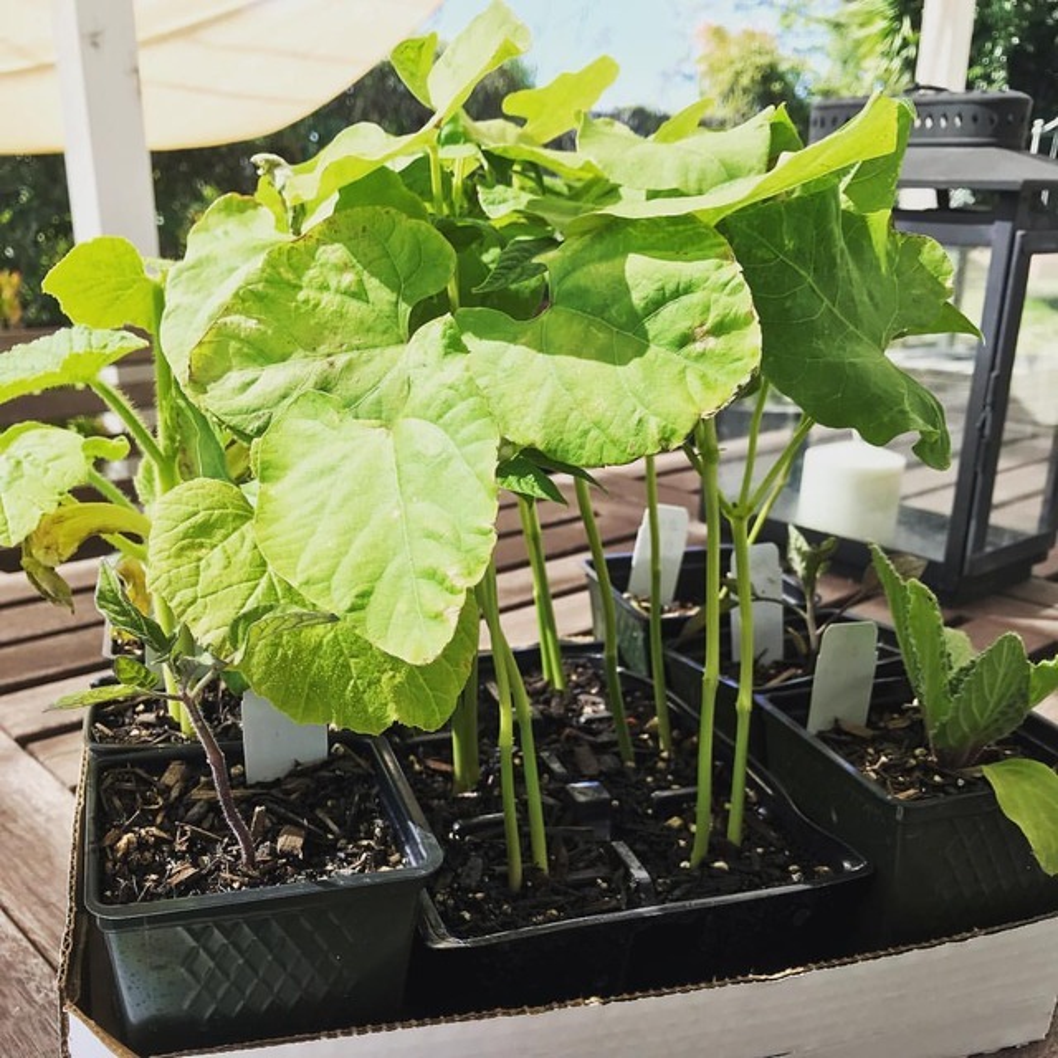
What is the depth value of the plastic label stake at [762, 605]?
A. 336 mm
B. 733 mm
B
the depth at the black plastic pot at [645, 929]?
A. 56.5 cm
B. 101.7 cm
A
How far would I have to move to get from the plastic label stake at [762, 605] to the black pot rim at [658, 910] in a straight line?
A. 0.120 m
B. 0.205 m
B
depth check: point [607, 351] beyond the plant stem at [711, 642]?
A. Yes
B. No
B
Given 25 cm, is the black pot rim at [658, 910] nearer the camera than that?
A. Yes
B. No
B
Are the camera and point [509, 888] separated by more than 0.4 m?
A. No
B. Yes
B
